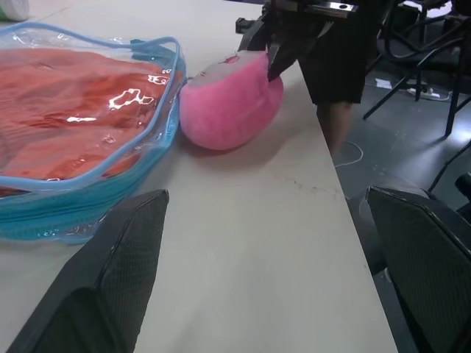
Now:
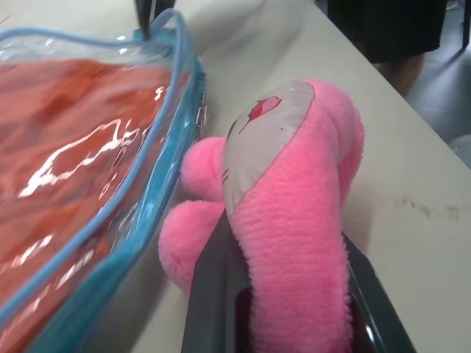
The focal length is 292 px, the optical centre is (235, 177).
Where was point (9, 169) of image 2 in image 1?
[75, 99]
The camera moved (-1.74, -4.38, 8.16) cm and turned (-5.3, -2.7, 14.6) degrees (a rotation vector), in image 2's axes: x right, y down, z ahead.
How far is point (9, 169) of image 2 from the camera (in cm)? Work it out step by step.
In image 1: (75, 99)
Lens distortion: small
With the camera's turn undone = (75, 99) rotated by (5.3, 2.7, -14.6) degrees = (71, 114)
Disparity in x = 71 - 9 = 62 px
Pixels from centre = 71 - 235 = -164 px
Depth = (focal length * move right - pixels from centre * move ahead) / disparity = (292 * (-1.74) - (-164) * 8.16) / 62 = (-508.08 - (-1338.24)) / 62 = 830.16 / 62 = 13.4 cm
